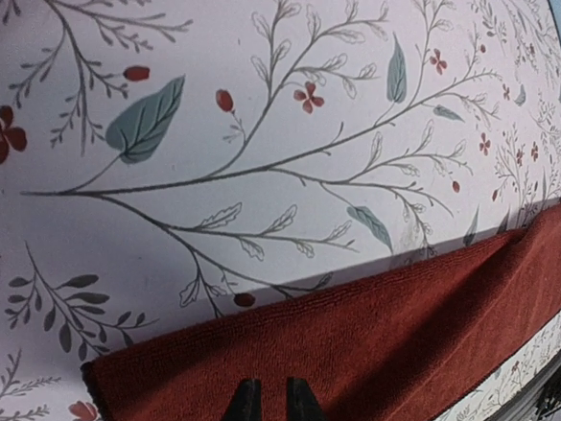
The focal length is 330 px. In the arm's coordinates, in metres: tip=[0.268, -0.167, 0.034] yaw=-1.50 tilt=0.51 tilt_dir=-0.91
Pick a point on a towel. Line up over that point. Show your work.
Towel: at (401, 326)
Spot straight below the gripper: (244, 351)
Offset right in the picture ~ 0.082 m
Offset up in the picture ~ -0.010 m, ignoring height (the point only appears above the landing spot because of the viewpoint)
Picture right, in the arm's axes = (cos(yaw), sin(yaw)) = (cos(-1.50), sin(-1.50)) = (0.071, -0.997)
Picture up, in the arm's axes = (-sin(yaw), cos(yaw)) = (0.997, 0.071)
Move = offset right * picture right + offset up * picture up = 0.082 * (0.071, -0.997) + (-0.010) * (0.997, 0.071) = (-0.004, -0.082) m
Target = tip + move = (0.268, -0.167) + (-0.004, -0.082) = (0.264, -0.249) m
Length of the move = sqrt((-0.004)**2 + (-0.082)**2) = 0.082 m
Lined up before the move (within 0.02 m)? 0.082 >= 0.02, so no
